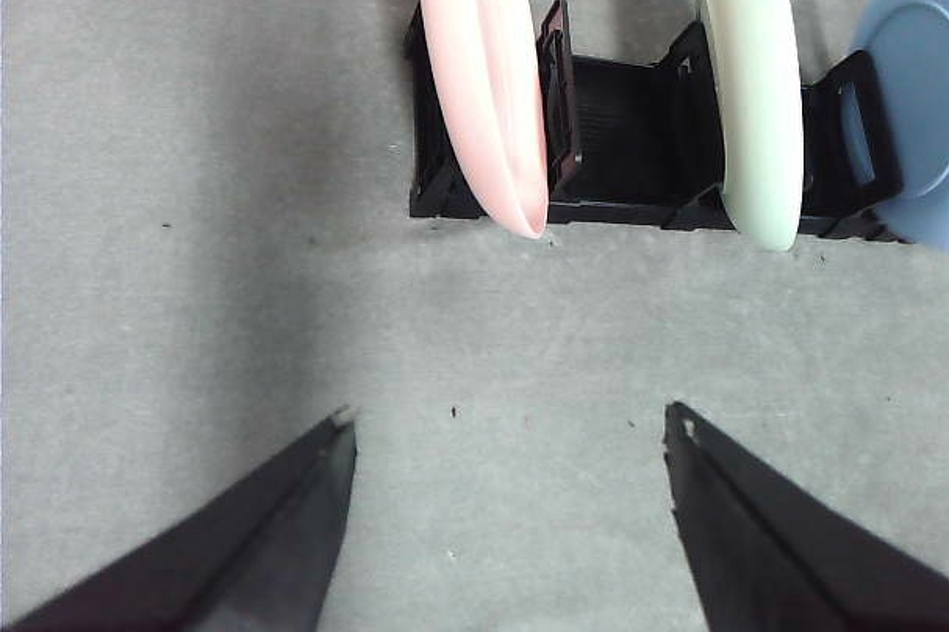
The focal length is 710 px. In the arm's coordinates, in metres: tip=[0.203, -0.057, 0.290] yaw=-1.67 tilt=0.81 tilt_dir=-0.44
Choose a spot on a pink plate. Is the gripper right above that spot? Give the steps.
Pink plate: at (483, 55)
Going straight down, the gripper lands at: (341, 514)
Offset right in the picture ~ 0.023 m
Offset up in the picture ~ 0.164 m
Picture right, in the arm's axes = (cos(yaw), sin(yaw)) = (cos(-1.67), sin(-1.67)) = (-0.099, -0.995)
Picture up, in the arm's axes = (-sin(yaw), cos(yaw)) = (0.995, -0.099)
Move = offset right * picture right + offset up * picture up = 0.023 * (-0.099, -0.995) + 0.164 * (0.995, -0.099) = (0.161, -0.039) m
Target = tip + move = (0.203, -0.057) + (0.161, -0.039) = (0.364, -0.096) m
Length of the move = sqrt(0.161**2 + (-0.039)**2) = 0.166 m
Lined up (within 0.02 m)? 0.166 >= 0.02, so no
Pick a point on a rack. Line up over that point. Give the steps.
Rack: at (626, 146)
Going straight down, the gripper lands at: (341, 514)
Offset right in the picture ~ 0.163 m
Offset up in the picture ~ 0.229 m
Picture right, in the arm's axes = (cos(yaw), sin(yaw)) = (cos(-1.67), sin(-1.67)) = (-0.099, -0.995)
Picture up, in the arm's axes = (-sin(yaw), cos(yaw)) = (0.995, -0.099)
Move = offset right * picture right + offset up * picture up = 0.163 * (-0.099, -0.995) + 0.229 * (0.995, -0.099) = (0.212, -0.185) m
Target = tip + move = (0.203, -0.057) + (0.212, -0.185) = (0.415, -0.242) m
Length of the move = sqrt(0.212**2 + (-0.185)**2) = 0.281 m
Lined up before moving (within 0.02 m)? 0.281 >= 0.02, so no
